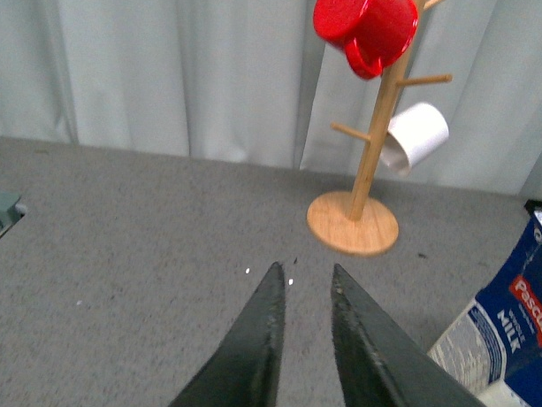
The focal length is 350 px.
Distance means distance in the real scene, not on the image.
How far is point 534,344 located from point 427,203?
15.06 inches

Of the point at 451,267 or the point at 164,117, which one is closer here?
the point at 451,267

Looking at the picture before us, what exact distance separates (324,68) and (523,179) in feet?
1.319

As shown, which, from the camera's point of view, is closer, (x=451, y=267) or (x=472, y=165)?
(x=451, y=267)

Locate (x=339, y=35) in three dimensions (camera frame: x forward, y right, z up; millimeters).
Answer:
(306, 60, 145)

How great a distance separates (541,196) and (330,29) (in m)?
0.555

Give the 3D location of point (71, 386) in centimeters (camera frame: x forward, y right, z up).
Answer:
(30.4, -17.5, -16.0)

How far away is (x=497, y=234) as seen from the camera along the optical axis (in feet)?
1.714

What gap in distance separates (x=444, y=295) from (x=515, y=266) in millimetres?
200

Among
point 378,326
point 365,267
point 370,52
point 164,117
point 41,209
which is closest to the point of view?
point 378,326

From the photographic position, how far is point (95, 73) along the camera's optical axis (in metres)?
0.555

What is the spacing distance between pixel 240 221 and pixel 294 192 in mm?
115

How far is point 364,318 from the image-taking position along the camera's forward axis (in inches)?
2.89

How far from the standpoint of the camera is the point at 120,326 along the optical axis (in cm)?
35.3

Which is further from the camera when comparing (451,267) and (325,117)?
(325,117)

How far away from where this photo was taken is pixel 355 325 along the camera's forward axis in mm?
76

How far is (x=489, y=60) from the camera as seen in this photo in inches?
19.63

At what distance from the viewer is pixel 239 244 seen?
461 millimetres

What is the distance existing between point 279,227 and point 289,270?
7.8cm

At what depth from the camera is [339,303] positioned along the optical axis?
8.6 cm

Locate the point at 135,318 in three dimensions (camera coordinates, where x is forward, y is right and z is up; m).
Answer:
(0.362, -0.140, -0.119)

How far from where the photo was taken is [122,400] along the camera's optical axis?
29.8 cm

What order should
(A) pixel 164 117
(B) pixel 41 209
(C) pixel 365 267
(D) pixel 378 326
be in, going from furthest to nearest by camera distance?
(A) pixel 164 117, (B) pixel 41 209, (C) pixel 365 267, (D) pixel 378 326
